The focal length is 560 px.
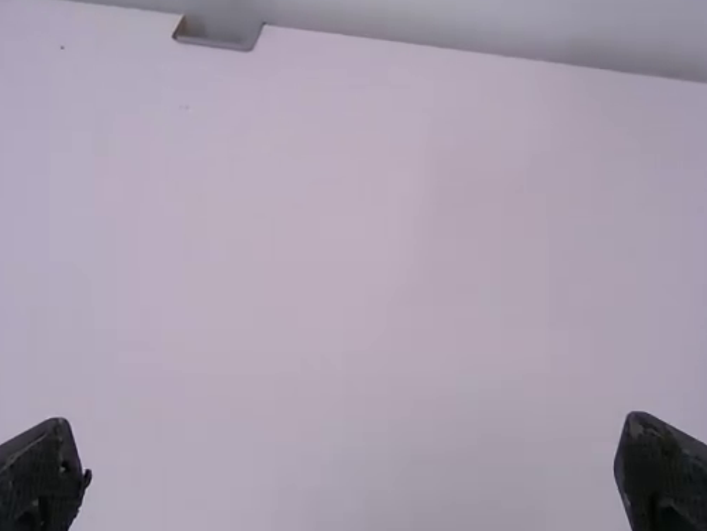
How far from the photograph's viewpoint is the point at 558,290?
0.30 meters

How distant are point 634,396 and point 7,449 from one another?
0.27 metres

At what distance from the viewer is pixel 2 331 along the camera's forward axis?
297mm

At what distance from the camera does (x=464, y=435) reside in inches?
10.55

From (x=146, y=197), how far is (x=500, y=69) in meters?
0.25

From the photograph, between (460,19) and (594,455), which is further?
(460,19)

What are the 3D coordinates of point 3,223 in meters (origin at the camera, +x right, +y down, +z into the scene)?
(-0.213, -0.025, 0.330)

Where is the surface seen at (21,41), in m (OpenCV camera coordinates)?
(-0.252, -0.170, 0.407)

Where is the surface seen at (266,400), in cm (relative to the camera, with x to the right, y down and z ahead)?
(-4.4, 6.7, 27.8)

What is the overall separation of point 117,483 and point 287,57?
11.51 inches

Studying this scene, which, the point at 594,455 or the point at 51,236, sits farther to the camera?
the point at 51,236

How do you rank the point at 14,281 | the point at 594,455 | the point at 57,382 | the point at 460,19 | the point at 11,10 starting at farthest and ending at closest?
the point at 11,10, the point at 460,19, the point at 14,281, the point at 57,382, the point at 594,455

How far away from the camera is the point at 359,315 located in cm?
29.8

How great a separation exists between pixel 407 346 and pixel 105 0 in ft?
1.29

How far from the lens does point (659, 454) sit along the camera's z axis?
8.4cm

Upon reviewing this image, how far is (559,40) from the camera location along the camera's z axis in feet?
1.30

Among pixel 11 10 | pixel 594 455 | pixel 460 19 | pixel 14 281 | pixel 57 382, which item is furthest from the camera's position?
pixel 11 10

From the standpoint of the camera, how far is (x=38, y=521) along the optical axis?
0.278 feet

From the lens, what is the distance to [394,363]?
28.5 centimetres

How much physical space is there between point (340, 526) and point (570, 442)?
0.375 ft

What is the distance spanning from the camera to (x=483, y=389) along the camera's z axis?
27.8 centimetres

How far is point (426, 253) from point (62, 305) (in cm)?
20.5
